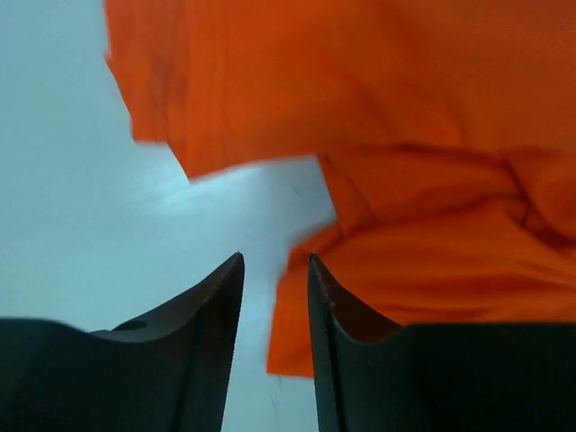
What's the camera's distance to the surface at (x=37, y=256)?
23.3cm.
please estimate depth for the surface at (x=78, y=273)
23.4cm.
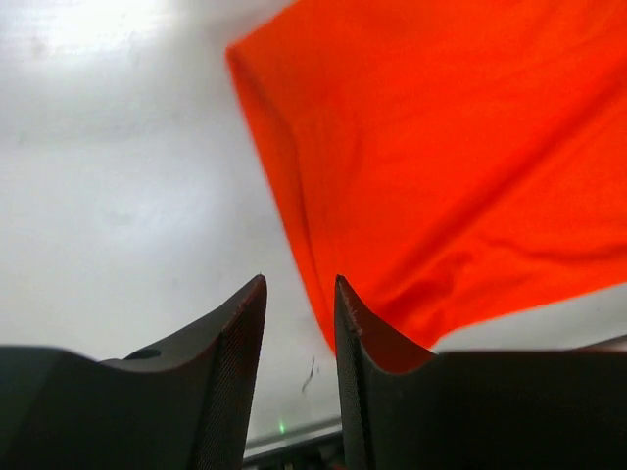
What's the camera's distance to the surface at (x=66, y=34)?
16.6cm.
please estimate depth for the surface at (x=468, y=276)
29.2cm.
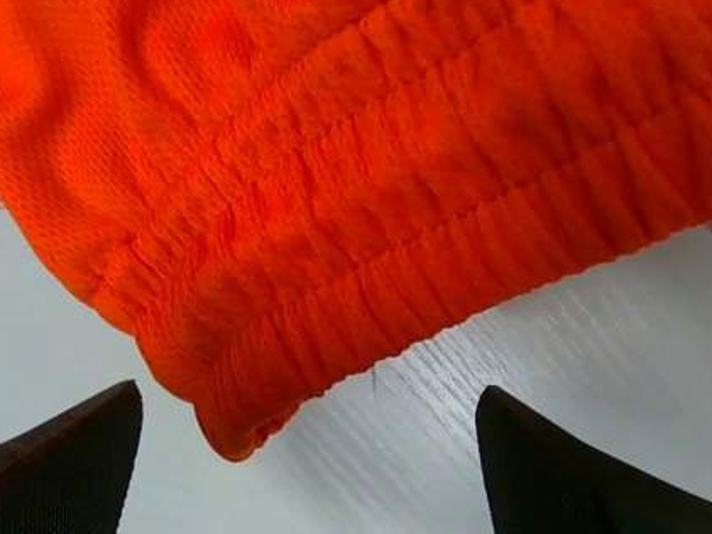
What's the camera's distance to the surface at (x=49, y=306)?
19.7cm.
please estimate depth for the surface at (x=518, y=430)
11.5cm.
